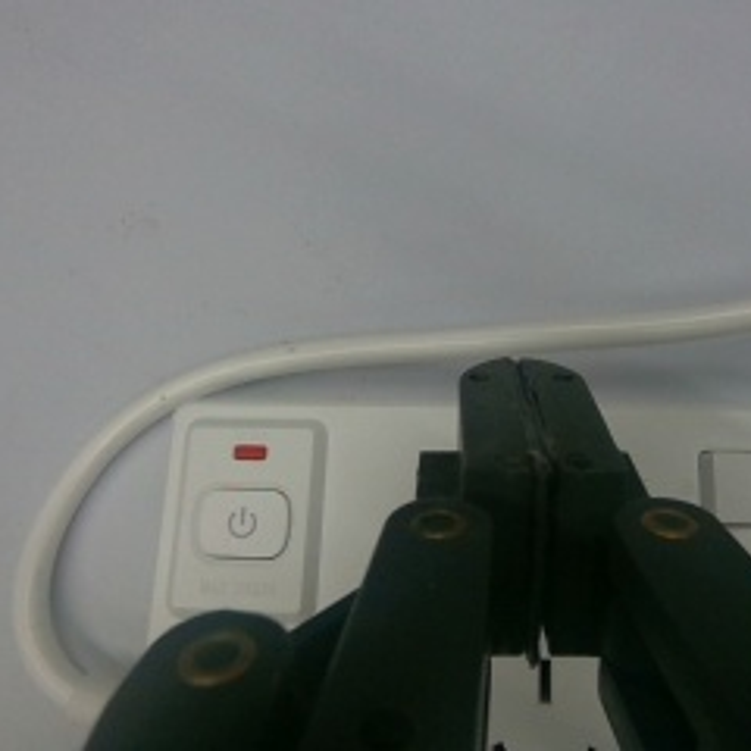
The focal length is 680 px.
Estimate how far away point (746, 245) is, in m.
0.158
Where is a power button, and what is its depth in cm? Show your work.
Position in the image: (242, 514)
Opposite edges: (198, 524), (289, 524)
Size in the image = 289 - 198 = 91 px
Real size ~ 1.8 cm
Depth = focal length * real size / size in the image = 680 * 1.8 / 91 = 13.5 cm
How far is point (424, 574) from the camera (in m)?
0.064
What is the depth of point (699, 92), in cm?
16.9
